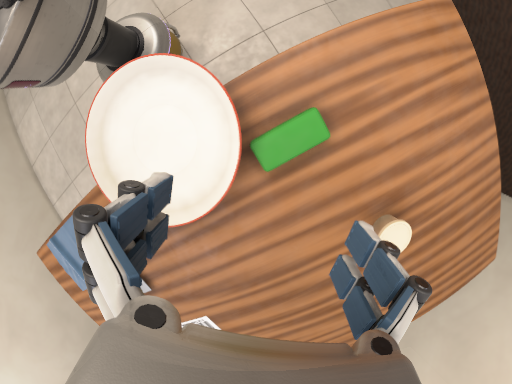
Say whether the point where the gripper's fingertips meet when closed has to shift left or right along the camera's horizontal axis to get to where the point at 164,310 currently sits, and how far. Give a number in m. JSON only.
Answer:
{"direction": "left", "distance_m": 0.024}

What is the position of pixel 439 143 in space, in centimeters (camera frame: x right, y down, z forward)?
(39.9, -10.5, 37.7)

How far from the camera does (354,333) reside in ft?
0.334

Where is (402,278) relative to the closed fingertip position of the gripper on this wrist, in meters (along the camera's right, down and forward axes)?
(0.066, 0.015, -0.061)

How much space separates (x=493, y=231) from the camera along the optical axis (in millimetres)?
449

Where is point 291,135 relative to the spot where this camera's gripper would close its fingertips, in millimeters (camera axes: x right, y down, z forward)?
(56, -117, 213)

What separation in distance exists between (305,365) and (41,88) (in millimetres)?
2076

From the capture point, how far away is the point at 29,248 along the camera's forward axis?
100.9cm

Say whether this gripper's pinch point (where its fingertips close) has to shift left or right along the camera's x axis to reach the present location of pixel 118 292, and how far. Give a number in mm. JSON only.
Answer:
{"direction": "left", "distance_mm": 40}

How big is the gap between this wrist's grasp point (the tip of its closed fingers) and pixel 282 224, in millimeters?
307

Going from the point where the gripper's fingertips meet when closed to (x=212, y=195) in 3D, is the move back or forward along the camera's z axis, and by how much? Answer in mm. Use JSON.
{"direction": "forward", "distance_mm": 240}

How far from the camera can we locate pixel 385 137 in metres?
0.381

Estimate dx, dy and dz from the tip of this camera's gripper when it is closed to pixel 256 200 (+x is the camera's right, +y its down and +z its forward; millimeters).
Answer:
(-1, -9, 285)

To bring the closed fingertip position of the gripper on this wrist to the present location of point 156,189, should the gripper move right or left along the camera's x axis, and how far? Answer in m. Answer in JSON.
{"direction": "left", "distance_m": 0.054}

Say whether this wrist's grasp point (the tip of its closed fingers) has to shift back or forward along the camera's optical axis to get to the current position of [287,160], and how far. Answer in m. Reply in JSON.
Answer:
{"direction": "forward", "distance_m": 0.229}

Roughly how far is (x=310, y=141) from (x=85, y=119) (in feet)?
4.843

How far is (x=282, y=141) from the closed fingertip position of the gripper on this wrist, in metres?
0.245

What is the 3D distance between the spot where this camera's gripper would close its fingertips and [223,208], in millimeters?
299

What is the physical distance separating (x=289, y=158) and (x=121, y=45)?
0.693 m

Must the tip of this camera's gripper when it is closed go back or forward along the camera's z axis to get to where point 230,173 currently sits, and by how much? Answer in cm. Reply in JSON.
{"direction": "forward", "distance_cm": 21.6}
